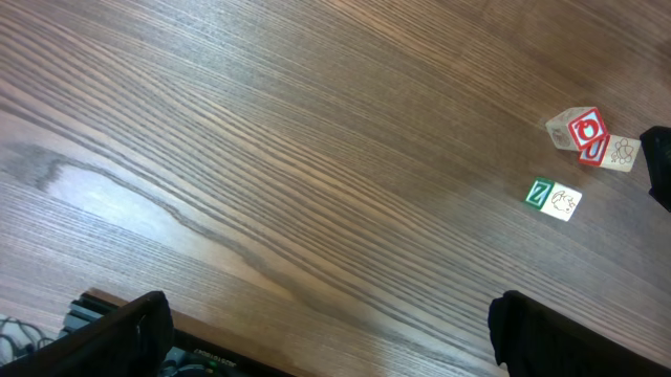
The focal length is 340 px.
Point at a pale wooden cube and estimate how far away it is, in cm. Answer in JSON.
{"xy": [611, 153], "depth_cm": 30.6}
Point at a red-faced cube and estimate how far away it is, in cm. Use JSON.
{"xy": [577, 129], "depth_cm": 30.1}
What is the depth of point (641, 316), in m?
0.38
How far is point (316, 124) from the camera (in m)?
0.32
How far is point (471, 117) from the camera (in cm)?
32.5
